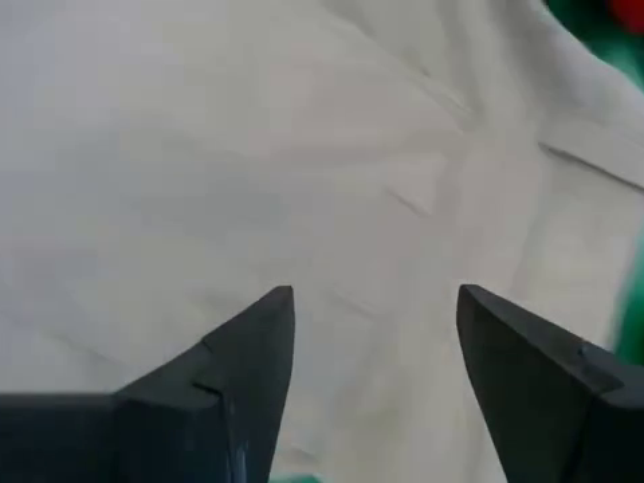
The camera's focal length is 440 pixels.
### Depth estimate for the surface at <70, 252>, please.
15.3 cm

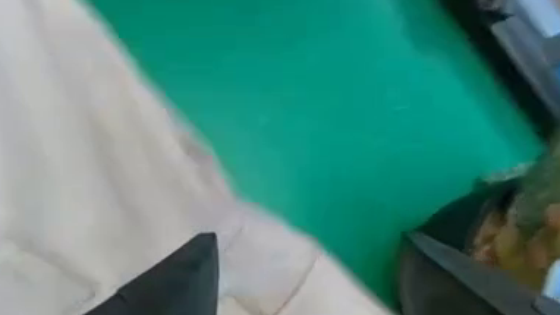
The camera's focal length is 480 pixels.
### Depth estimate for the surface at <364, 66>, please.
23.7 cm

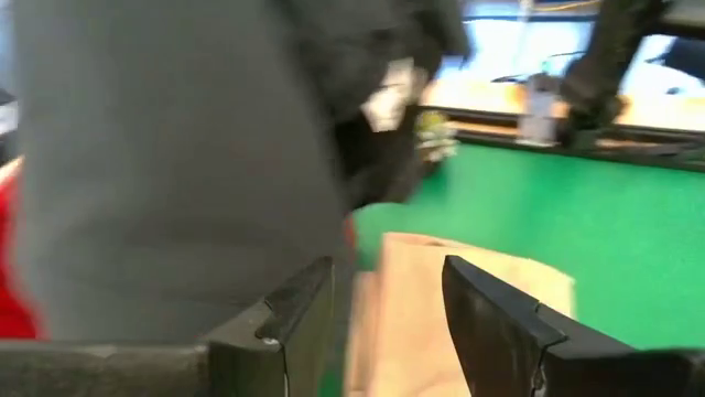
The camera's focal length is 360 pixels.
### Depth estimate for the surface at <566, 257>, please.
49.6 cm

